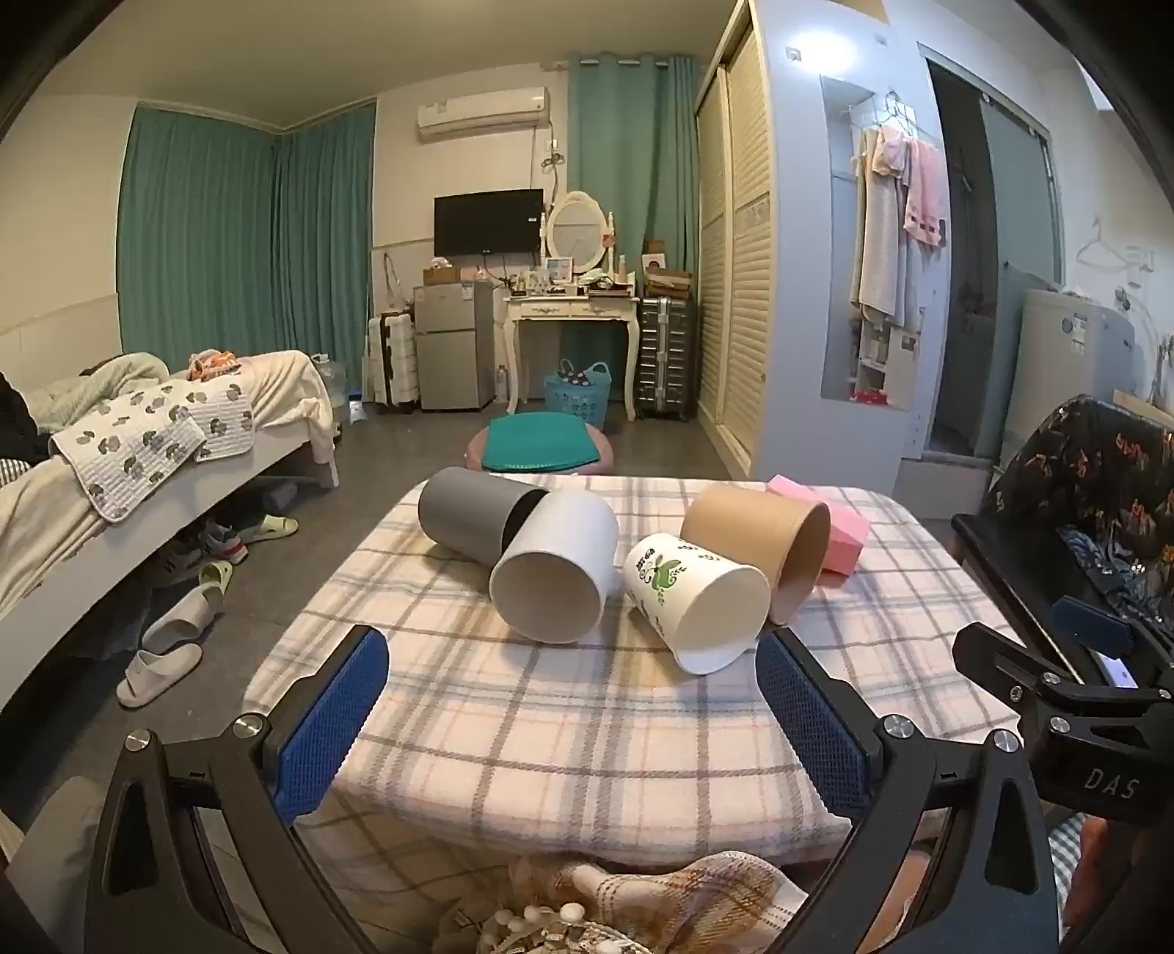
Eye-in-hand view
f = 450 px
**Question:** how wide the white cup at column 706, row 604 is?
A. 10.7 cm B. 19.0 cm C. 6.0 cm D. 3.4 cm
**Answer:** C

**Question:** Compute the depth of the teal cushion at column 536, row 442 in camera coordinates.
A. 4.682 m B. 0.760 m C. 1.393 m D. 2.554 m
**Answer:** B

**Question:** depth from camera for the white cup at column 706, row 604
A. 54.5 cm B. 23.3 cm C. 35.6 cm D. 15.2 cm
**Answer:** B

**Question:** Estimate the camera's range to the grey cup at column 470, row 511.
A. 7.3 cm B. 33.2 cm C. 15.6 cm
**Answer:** B

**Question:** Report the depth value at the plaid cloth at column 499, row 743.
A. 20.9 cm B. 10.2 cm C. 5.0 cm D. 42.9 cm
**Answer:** A

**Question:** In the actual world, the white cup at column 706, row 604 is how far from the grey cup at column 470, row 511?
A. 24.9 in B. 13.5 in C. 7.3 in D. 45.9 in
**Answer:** C

